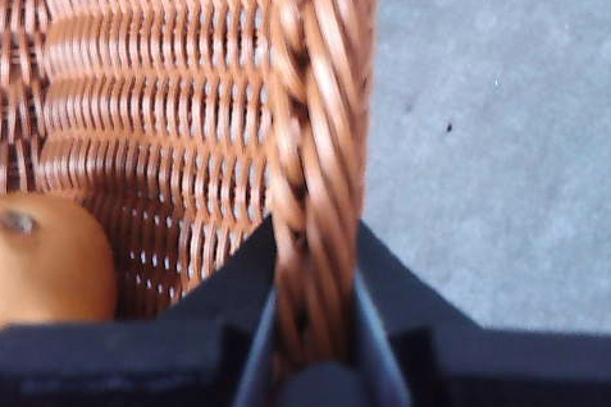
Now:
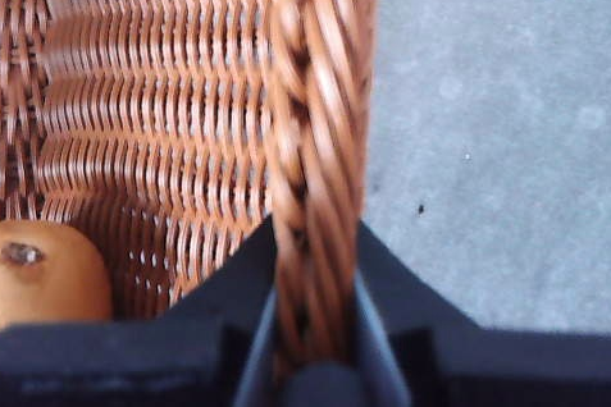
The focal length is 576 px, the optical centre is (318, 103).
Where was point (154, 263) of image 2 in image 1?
moved
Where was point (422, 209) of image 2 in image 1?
[450, 127]
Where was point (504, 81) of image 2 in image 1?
[535, 16]
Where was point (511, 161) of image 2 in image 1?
[536, 88]
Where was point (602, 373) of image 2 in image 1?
on the gripper
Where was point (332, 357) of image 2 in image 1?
on the gripper
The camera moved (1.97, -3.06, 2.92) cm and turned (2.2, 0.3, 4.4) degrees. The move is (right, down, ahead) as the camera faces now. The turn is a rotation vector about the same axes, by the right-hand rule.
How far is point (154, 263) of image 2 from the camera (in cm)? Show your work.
Match in image 1: it moved, so can't triangulate
Estimated depth ≈ 19.5 cm
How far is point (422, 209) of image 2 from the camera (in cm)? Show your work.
Match in image 1: (450, 127)
Lens distortion: small
With the camera's turn undone = (450, 127) rotated by (-2.2, -0.3, -4.4) degrees = (449, 139)
Shift in y = 139 - 209 = -70 px
Pixels from centre = 139 - 103 = 36 px
Depth = (focal length · move down - pixels from centre · move ahead) / shift = (576 · (-3.06) - 36 · 2.92) / (-70) = (-1762.56 - 105.12) / (-70) = -1867.68 / (-70) = 26.7 cm
